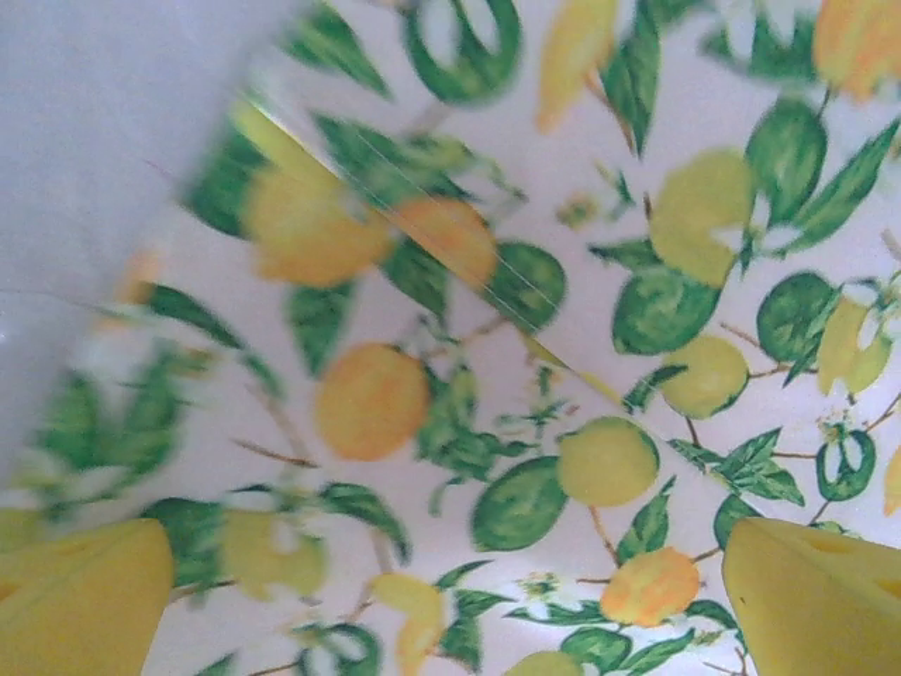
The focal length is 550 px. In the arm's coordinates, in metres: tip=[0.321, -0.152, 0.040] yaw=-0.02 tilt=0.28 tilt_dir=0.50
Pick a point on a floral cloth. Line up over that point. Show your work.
Floral cloth: pixel (448, 402)
Spot straight below the gripper: (422, 485)
Gap right in the image ≈ 0.006 m
Gap up in the image ≈ 0.018 m
Image right, in the arm's axes = (cos(yaw), sin(yaw)) = (cos(-0.02), sin(-0.02)) = (1.000, -0.020)
Image up, in the arm's axes = (-sin(yaw), cos(yaw)) = (0.020, 1.000)
Move = gap right × image right + gap up × image up = 0.006 × (1.000, -0.020) + 0.018 × (0.020, 1.000) = (0.006, 0.018) m
Goal = tip + move = (0.321, -0.152) + (0.006, 0.018) = (0.327, -0.134) m
Length of the move = √(0.006² + 0.018²) = 0.019 m
Lined up before moving (within 0.02 m)? 0.019 < 0.02, so yes
